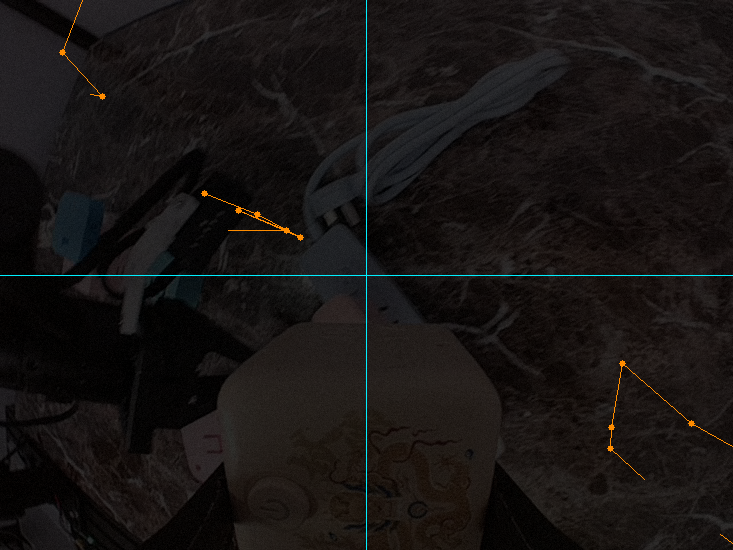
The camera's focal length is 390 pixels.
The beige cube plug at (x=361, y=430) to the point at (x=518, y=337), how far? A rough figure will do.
0.21m
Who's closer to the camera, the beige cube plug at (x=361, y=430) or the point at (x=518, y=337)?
the beige cube plug at (x=361, y=430)
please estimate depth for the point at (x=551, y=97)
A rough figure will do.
0.25m
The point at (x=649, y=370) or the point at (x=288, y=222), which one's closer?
the point at (x=649, y=370)
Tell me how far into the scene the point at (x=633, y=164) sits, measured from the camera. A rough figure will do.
0.22m
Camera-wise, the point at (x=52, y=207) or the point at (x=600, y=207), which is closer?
the point at (x=600, y=207)
